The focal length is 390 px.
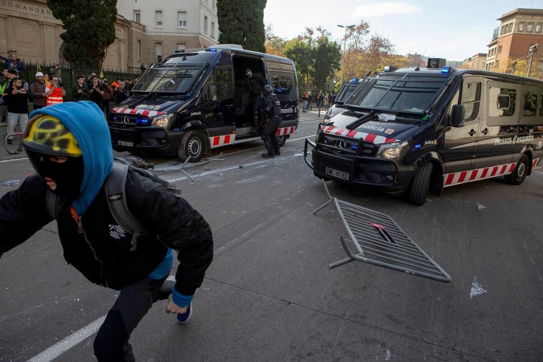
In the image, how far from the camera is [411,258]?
152 inches

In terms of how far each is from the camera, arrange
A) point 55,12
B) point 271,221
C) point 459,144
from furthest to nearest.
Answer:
point 55,12 → point 459,144 → point 271,221

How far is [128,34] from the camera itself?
38.6 meters

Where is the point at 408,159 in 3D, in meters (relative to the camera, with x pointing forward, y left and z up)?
(5.99, -2.08, 0.33)

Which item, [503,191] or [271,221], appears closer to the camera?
[271,221]

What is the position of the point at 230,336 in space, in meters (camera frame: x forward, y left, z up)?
(2.77, 0.29, -1.09)

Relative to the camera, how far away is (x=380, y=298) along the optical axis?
345cm

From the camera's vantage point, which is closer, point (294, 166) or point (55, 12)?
point (294, 166)

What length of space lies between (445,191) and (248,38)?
28.4 metres

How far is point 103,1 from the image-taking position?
70.1 feet

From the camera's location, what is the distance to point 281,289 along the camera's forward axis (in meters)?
3.49

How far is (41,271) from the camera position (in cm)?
355

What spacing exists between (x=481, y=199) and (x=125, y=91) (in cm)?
1376

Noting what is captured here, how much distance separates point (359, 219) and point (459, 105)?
3016 millimetres

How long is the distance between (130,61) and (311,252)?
39360 millimetres

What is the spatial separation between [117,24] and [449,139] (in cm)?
3549

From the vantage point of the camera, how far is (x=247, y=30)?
32688 millimetres

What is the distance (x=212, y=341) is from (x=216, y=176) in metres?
5.16

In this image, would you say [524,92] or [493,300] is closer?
[493,300]

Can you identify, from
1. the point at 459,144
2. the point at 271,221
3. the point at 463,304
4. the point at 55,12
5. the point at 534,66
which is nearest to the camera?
the point at 463,304

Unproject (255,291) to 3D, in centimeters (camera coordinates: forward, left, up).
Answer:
(342, 14, -96)

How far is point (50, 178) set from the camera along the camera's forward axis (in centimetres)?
165

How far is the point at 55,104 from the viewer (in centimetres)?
165
